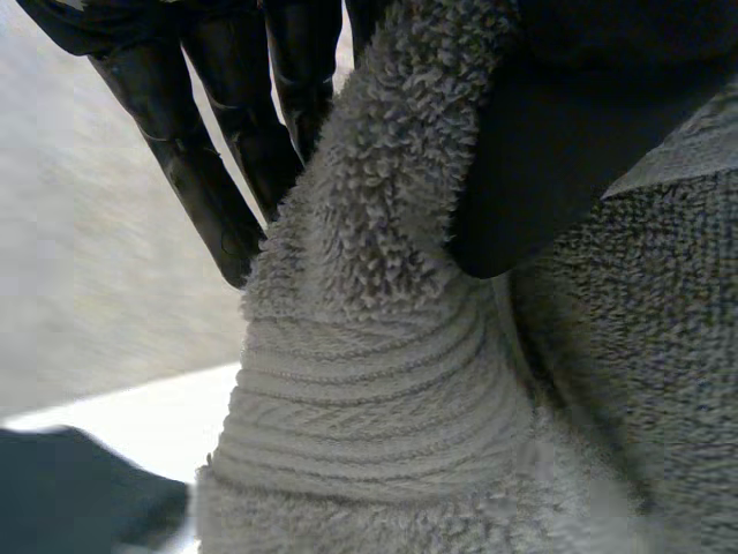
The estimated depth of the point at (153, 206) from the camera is 573 millimeters.
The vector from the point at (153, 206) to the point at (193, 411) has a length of 269 millimeters.
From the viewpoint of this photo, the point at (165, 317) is 594 millimeters away.
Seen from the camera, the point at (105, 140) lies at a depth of 541 millimeters.
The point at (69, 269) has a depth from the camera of 539 millimeters.
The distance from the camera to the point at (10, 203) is 506 millimeters.
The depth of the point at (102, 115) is 536 millimeters.
